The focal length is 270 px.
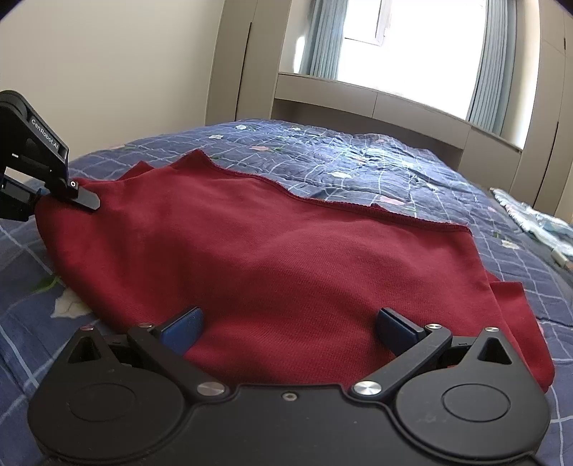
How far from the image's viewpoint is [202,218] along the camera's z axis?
0.220m

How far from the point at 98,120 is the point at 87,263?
1360 mm

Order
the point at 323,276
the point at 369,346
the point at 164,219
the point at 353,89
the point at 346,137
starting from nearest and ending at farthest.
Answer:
the point at 369,346
the point at 323,276
the point at 164,219
the point at 346,137
the point at 353,89

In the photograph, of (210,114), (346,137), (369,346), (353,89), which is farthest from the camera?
(210,114)

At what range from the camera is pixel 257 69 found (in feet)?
5.254

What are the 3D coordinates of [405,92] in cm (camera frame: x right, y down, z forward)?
(94.4, -126.6, 178.2)

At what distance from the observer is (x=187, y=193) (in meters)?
0.247

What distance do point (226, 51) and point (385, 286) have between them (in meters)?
2.116

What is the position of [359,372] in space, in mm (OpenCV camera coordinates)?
(32, 58, 111)

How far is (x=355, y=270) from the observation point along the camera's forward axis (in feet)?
0.601

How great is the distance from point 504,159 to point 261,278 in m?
2.036

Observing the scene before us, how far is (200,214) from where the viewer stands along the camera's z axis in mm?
225

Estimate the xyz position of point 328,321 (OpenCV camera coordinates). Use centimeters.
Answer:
(2.1, 4.1, 14.1)

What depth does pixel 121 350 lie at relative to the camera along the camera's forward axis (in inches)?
2.97

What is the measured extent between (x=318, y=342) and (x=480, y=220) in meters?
0.489

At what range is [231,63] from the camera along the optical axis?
1.617m

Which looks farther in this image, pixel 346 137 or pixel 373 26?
pixel 373 26

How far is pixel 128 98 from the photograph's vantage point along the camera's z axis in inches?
43.68

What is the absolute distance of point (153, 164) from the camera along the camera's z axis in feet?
1.366

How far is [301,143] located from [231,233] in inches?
26.15

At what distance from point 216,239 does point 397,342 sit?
14.7 centimetres

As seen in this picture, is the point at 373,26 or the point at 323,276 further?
the point at 373,26

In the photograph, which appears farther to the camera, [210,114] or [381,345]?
[210,114]
